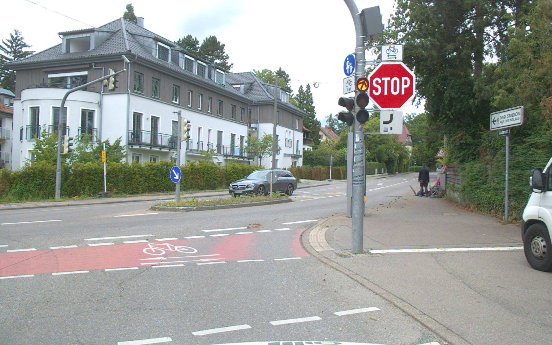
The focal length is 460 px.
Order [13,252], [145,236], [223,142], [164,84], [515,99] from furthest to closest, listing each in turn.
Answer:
[223,142], [164,84], [515,99], [145,236], [13,252]

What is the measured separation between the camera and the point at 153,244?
30.9ft

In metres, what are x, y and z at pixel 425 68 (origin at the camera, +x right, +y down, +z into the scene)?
(6.34, -4.21, 20.26)

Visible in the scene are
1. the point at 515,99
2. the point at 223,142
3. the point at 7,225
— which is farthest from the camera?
the point at 223,142

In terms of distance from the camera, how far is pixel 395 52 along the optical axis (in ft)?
29.2

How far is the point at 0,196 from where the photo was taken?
923 inches

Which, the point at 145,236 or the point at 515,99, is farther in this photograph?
the point at 515,99

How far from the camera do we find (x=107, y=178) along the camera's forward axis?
27.2 metres

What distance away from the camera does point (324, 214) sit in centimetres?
1642

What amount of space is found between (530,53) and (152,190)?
75.9 ft

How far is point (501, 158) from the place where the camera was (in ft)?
47.6

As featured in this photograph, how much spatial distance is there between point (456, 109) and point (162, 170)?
1900 cm

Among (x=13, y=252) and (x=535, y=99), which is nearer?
(x=13, y=252)

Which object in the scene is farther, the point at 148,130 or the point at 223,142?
the point at 223,142

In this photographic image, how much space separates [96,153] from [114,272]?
2795 centimetres

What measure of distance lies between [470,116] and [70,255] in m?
18.8

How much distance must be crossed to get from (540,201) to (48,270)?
7.70 m

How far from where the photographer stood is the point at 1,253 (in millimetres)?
8312

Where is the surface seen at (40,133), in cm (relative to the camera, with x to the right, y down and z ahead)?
(-1778, -253, 3431)

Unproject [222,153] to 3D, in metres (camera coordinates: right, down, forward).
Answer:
(-6.09, -1.65, 48.64)

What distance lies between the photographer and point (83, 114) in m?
35.3

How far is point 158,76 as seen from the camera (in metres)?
38.7

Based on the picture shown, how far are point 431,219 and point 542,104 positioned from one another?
431cm
